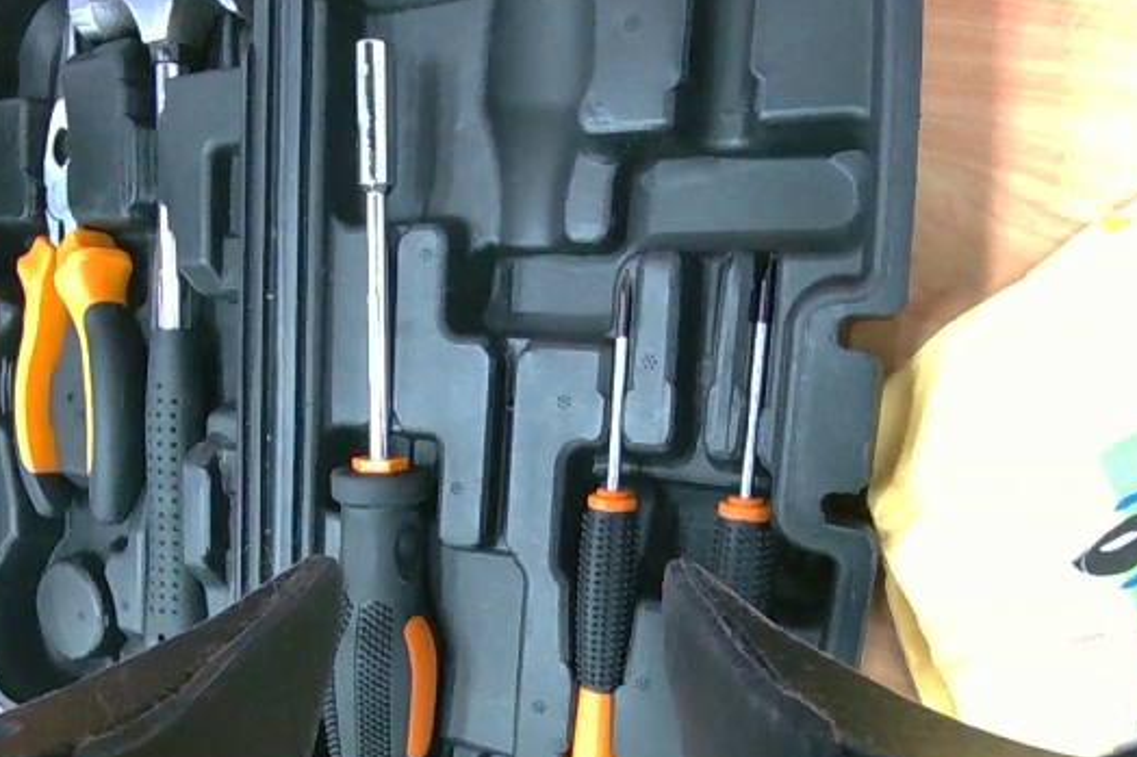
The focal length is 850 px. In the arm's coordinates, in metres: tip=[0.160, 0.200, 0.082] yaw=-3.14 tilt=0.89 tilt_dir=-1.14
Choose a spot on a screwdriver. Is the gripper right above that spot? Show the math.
Screwdriver: pixel (606, 591)
Spot straight below the gripper: (595, 545)
Error right in the image ≈ 0.002 m
Error up in the image ≈ -0.010 m
Image right, in the arm's axes = (cos(yaw), sin(yaw)) = (cos(-3.14), sin(-3.14)) = (-1.000, -0.002)
Image up, in the arm's axes = (-sin(yaw), cos(yaw)) = (0.002, -1.000)
Move = error right · image right + error up · image up = 0.002 · (-1.000, -0.002) + (-0.010) · (0.002, -1.000) = (-0.002, 0.010) m
Goal = tip + move = (0.160, 0.200) + (-0.002, 0.010) = (0.158, 0.210) m
Length of the move = √((-0.002)² + 0.010²) = 0.010 m
Lined up (within 0.02 m)? 0.010 < 0.02, so yes
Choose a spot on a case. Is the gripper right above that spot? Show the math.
Case: pixel (693, 120)
Spot straight below the gripper: (595, 545)
Error right in the image ≈ 0.018 m
Error up in the image ≈ 0.092 m
Image right, in the arm's axes = (cos(yaw), sin(yaw)) = (cos(-3.14), sin(-3.14)) = (-1.000, -0.002)
Image up, in the arm's axes = (-sin(yaw), cos(yaw)) = (0.002, -1.000)
Move = error right · image right + error up · image up = 0.018 · (-1.000, -0.002) + 0.092 · (0.002, -1.000) = (-0.018, -0.092) m
Goal = tip + move = (0.160, 0.200) + (-0.018, -0.092) = (0.142, 0.108) m
Length of the move = √((-0.018)² + (-0.092)²) = 0.094 m
Lined up (within 0.02 m)? 0.094 ≥ 0.02, so no
